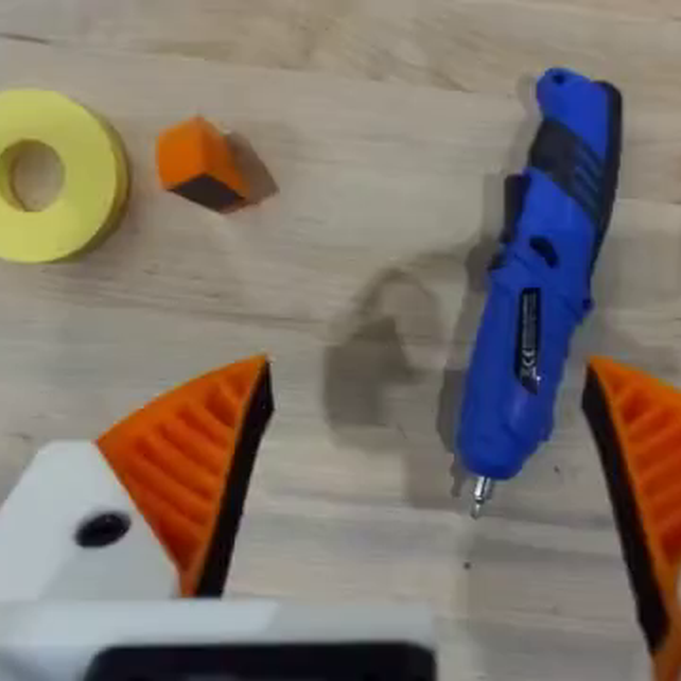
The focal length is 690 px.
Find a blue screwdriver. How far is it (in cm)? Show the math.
Position in the image: (562, 190)
Edges: (496, 481), (584, 78)
Apparent size = sqrt((584 - 496)^2 + (481 - 78)^2) = 412 px
True size: about 20.0 cm
Depth = focal length * true size / apparent size = 690 * 20.0 / 412 = 33.5 cm
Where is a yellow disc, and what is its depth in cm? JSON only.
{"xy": [19, 116], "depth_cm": 35.1}
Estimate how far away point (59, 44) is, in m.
0.365
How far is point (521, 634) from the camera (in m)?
0.386
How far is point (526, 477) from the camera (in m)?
0.380
